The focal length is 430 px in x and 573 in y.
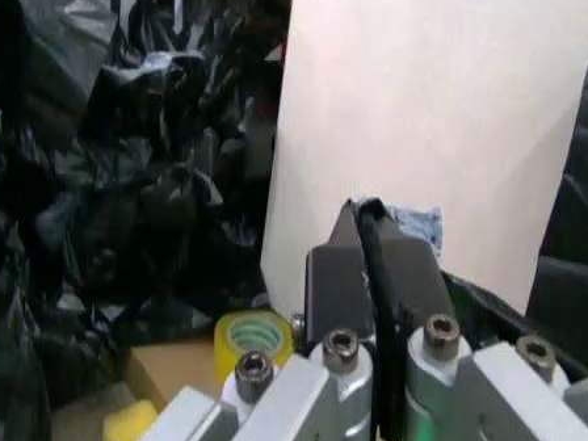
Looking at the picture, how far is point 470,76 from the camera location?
19.88 inches

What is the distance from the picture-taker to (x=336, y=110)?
0.66 metres

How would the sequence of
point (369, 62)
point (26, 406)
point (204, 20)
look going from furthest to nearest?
point (204, 20)
point (369, 62)
point (26, 406)

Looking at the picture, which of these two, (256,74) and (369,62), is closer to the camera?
(369,62)

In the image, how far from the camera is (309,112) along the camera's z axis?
69.8 centimetres

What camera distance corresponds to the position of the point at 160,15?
76.6cm

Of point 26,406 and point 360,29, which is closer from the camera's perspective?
point 26,406

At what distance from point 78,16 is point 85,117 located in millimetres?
106

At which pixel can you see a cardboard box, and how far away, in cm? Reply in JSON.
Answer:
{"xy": [169, 368], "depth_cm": 61.1}

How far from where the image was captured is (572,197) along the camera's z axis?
0.38m

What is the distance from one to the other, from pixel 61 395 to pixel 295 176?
16.18 inches

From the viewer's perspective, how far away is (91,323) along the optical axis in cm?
63.7

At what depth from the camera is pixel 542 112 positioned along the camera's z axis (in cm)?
45.1

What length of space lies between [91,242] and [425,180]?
0.48 metres

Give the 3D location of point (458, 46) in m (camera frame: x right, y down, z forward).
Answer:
(0.201, -0.159, 0.513)

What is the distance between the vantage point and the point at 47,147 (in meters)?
0.62

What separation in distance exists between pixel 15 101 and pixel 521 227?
0.67 m

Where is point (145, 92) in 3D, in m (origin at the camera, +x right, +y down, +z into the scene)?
(-0.224, -0.145, 0.656)
